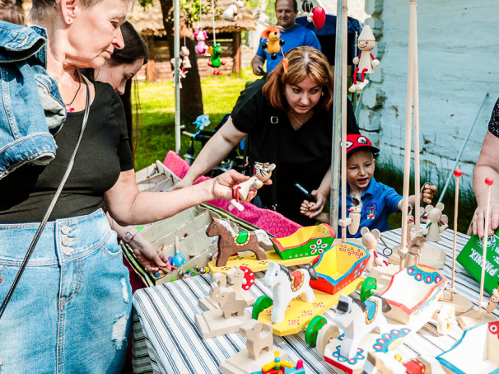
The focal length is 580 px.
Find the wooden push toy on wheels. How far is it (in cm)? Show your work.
Pixel: (380, 317)
Edge pixels: (317, 349), (445, 282)
Span in pixels = sqrt((445 - 317)^2 + (349 - 282)^2) = 144 px
Real span ≈ 35.6 cm
Distance from the camera = focal length * real span / span in pixels = 580 * 35.6 / 144 = 143.4 cm
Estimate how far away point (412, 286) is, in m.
1.528
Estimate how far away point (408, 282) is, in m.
1.533
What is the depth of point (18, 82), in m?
1.338
